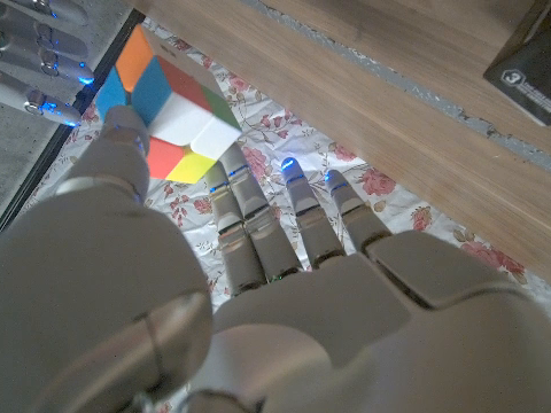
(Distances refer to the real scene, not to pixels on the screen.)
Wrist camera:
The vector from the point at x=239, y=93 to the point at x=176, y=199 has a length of 0.263 meters.
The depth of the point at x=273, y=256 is 0.116 meters.
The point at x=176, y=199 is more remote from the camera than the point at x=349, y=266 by 0.515 meters.
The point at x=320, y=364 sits 0.052 meters from the camera.
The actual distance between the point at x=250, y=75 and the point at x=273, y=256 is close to 0.477 meters.
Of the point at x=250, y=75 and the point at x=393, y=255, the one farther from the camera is the point at x=250, y=75.
